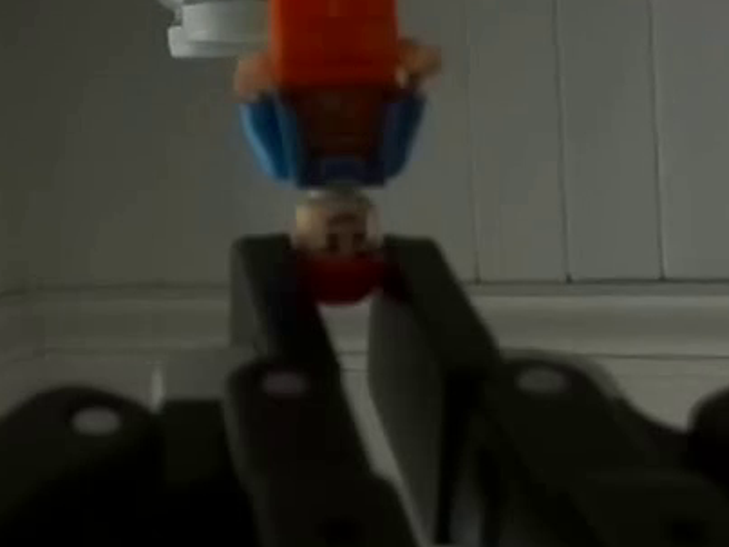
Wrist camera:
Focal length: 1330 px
Prompt: Estimate how far the spot at column 321, row 435 lies from the sweet @ column 335, row 11 in the physical scene.
Response: 5.9 centimeters

Prompt: Estimate how far the spot at column 585, row 91 lies from the spot at column 652, row 325 in the physical scene.
Response: 21.4 centimeters

Prompt: Estimate how far the spot at column 29, row 249 lies from the spot at column 241, row 276 in the physical scene.
Response: 123.3 centimeters

Prompt: Estimate how far the spot at column 257, row 249 lies from the spot at column 158, row 279 in the physical scene.
Response: 118.1 centimeters

Prompt: In this picture, how far from the camera is the sweet @ column 335, row 11?
Response: 15.6 centimeters

Prompt: Tell me: the spot at column 241, row 276 or the spot at column 29, row 249, which is nearer the camera?
Response: The spot at column 241, row 276

Prompt: Tell me how far into the scene the spot at column 257, row 249 sits, measured from the camera.
Response: 16.2 centimeters

Prompt: Tell me how far into the scene the spot at column 652, row 325 sits, measured from the camera.
Response: 124.6 centimeters

